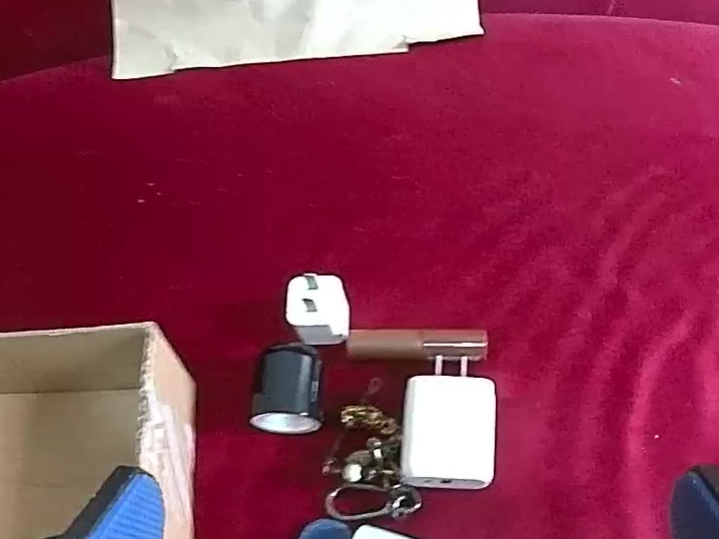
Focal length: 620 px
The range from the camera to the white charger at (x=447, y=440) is 27.7 centimetres.
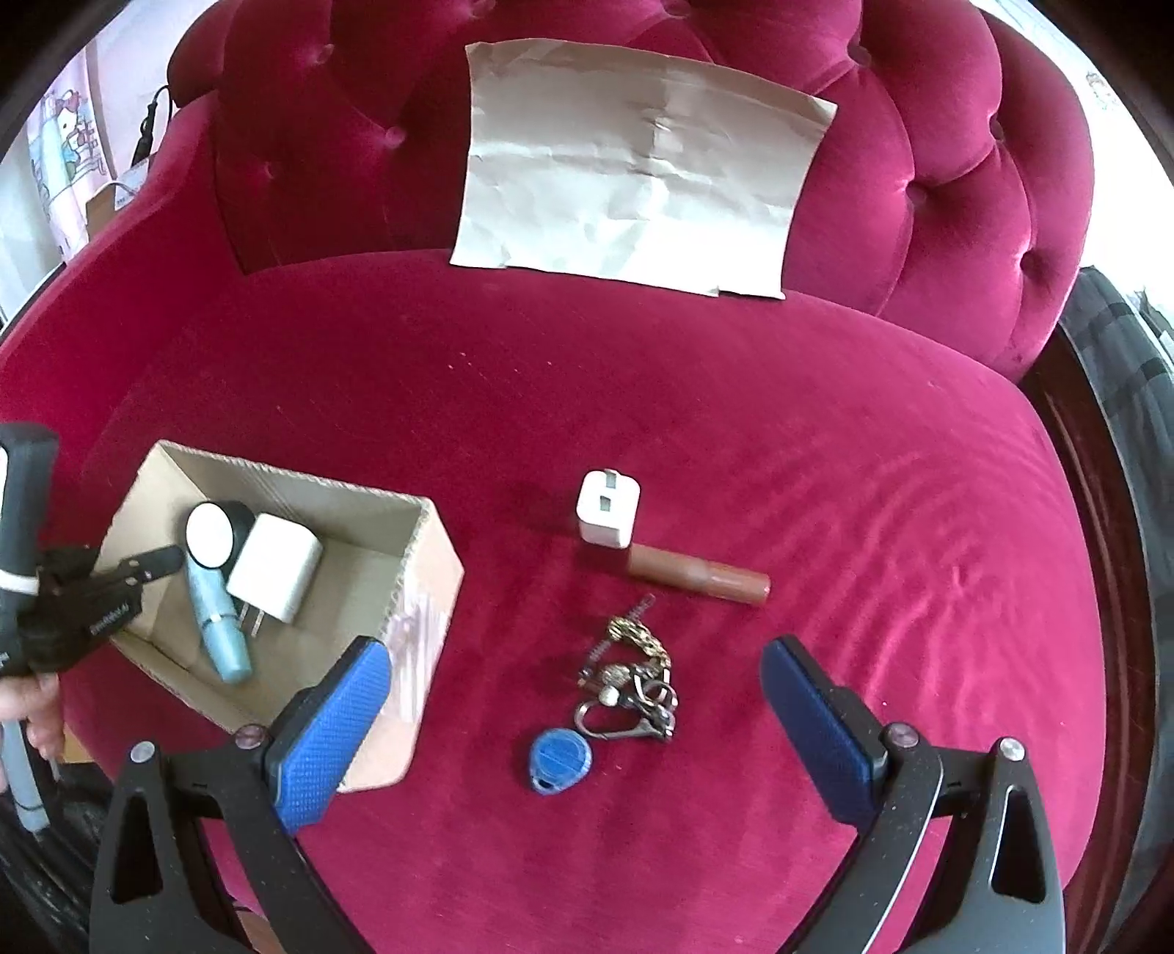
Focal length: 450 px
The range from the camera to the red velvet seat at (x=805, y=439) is 26.7 centimetres.
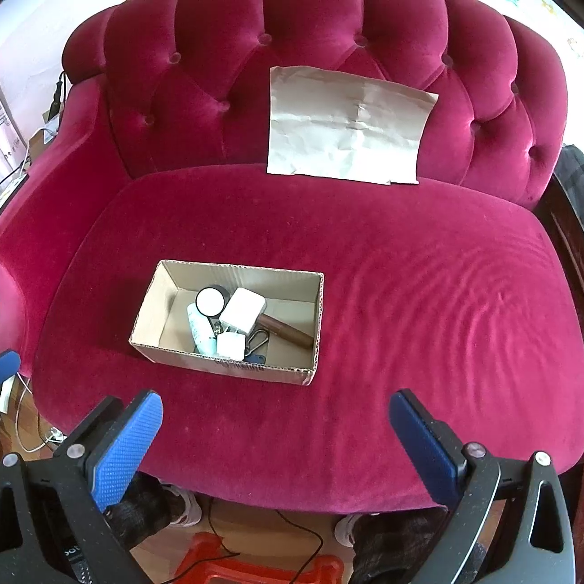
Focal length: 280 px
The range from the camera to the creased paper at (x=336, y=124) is 43.2 centimetres.
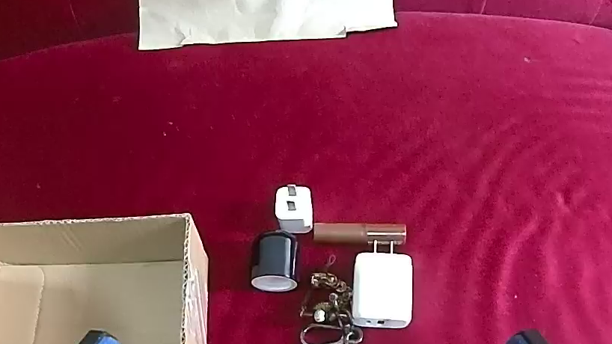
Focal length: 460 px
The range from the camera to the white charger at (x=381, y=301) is 31.3 centimetres.
